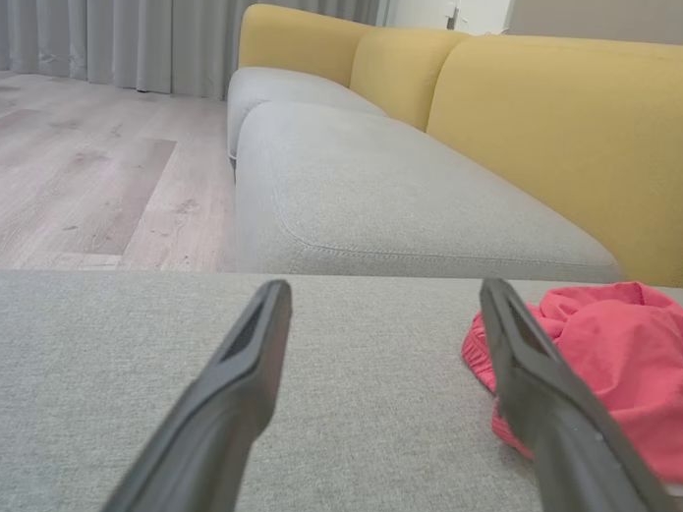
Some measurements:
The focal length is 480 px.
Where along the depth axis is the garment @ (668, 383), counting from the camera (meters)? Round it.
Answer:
about 0.24 meters
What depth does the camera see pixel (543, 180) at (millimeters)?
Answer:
about 985 millimeters
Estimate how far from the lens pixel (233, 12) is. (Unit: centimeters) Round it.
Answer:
about 322 centimeters
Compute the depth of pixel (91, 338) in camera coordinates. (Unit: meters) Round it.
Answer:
about 0.29 meters
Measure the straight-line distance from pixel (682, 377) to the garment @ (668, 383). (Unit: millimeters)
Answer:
about 9 millimeters
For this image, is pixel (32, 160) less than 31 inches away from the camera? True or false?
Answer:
false
